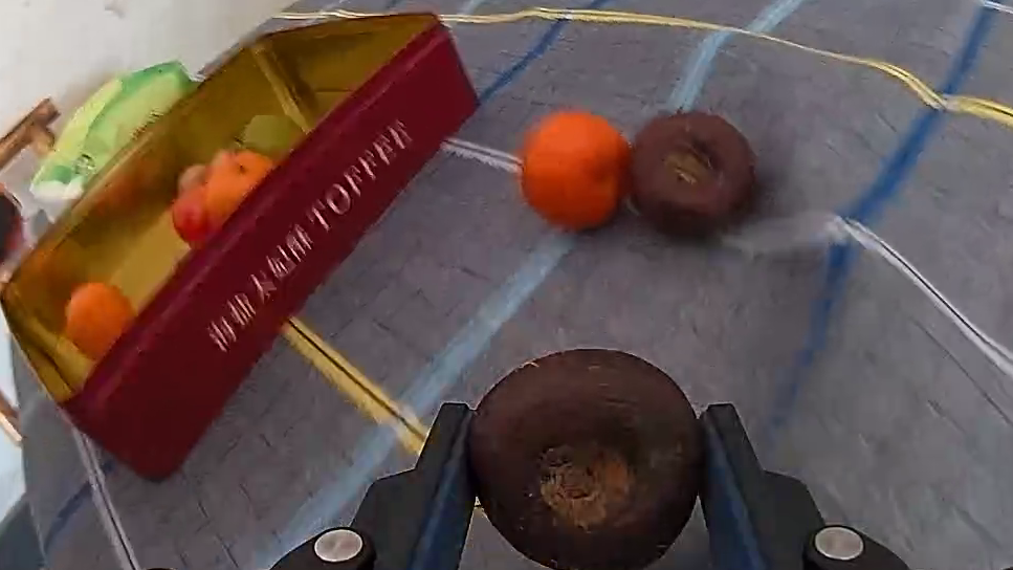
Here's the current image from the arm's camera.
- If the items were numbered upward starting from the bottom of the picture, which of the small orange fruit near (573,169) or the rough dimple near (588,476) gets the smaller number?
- the rough dimple
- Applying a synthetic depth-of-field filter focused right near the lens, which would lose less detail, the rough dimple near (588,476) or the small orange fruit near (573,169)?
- the rough dimple
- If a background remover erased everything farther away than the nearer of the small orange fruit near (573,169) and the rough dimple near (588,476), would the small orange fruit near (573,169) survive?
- no
